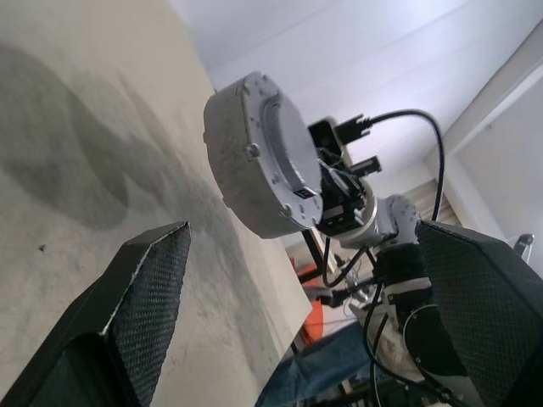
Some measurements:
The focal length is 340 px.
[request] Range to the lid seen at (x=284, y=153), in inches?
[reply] approximately 6.5 inches
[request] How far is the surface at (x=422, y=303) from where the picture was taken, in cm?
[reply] approximately 32.3 centimetres
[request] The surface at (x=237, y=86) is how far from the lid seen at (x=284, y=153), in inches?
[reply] approximately 1.6 inches
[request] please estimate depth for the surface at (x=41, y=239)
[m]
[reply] approximately 0.142 metres
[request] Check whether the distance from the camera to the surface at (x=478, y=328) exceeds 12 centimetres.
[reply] no
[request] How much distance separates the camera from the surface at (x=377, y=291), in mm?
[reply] approximately 360 millimetres
